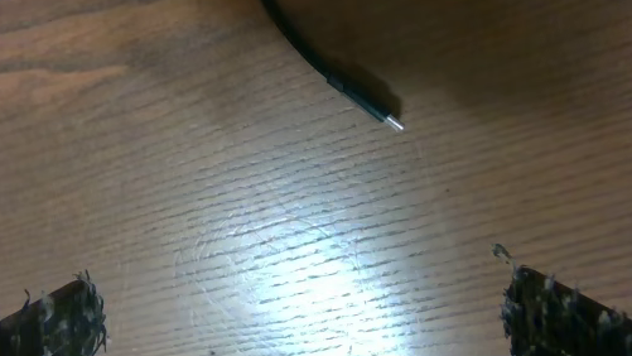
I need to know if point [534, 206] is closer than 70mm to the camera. no
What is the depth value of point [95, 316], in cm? 9.4cm
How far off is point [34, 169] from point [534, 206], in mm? 205mm
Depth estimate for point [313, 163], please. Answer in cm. 16.2cm
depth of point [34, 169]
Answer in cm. 16.7cm
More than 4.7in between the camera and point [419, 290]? yes
